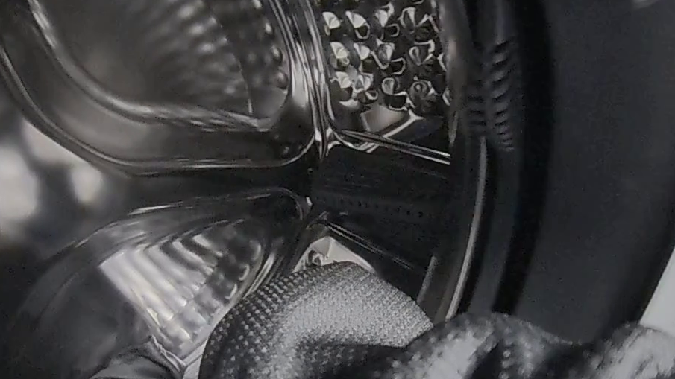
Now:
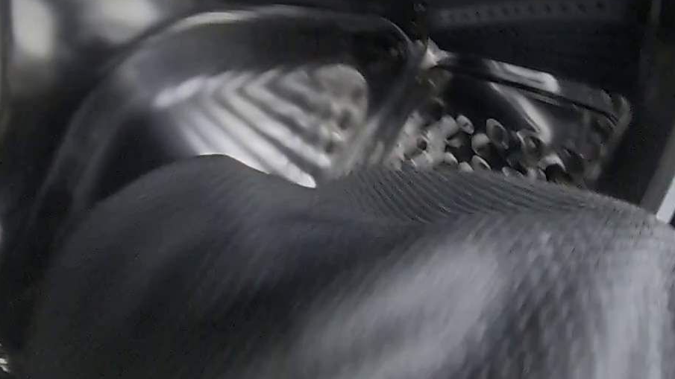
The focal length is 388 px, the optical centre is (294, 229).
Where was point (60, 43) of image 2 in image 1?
[32, 215]
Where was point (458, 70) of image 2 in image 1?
[331, 225]
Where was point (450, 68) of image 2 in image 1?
[327, 223]
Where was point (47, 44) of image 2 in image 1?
[22, 214]
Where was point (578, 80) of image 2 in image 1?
[413, 253]
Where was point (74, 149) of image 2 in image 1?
[37, 295]
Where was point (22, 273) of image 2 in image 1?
out of view
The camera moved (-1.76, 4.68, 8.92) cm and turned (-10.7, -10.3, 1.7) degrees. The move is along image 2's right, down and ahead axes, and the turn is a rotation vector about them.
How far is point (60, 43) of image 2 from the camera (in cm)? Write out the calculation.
Match in image 1: (32, 215)
Lens distortion: too large to triangulate
Estimated depth ~ 15.7 cm
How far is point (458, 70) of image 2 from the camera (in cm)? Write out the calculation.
Match in image 1: (331, 225)
Lens distortion: too large to triangulate
Estimated depth ~ 26.9 cm
